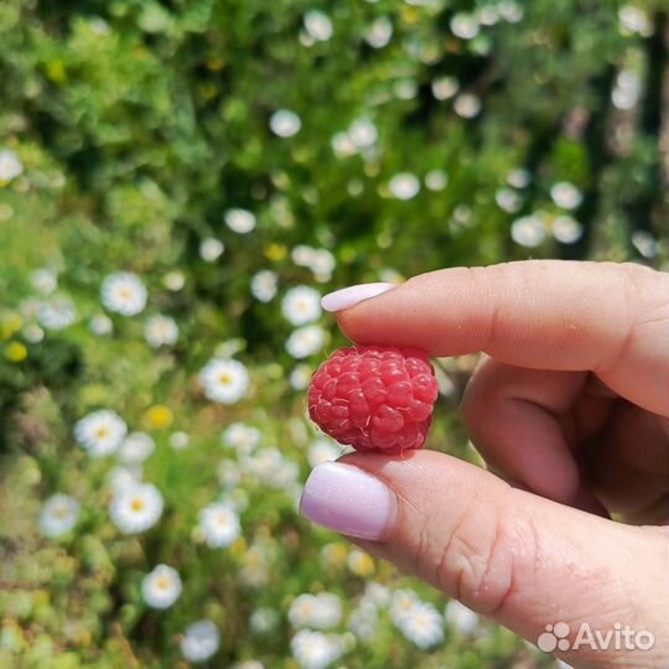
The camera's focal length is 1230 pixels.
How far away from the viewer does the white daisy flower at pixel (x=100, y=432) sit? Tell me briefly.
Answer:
The depth is 69.0 cm.
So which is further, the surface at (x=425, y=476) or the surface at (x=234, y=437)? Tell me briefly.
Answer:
My answer is the surface at (x=234, y=437).
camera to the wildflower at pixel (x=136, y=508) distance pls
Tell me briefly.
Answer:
I'd estimate 66.1 cm.
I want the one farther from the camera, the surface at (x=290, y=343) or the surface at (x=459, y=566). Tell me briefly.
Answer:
It's the surface at (x=290, y=343).
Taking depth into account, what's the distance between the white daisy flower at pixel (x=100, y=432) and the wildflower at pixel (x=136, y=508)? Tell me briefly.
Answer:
Straight line: 5.4 cm.
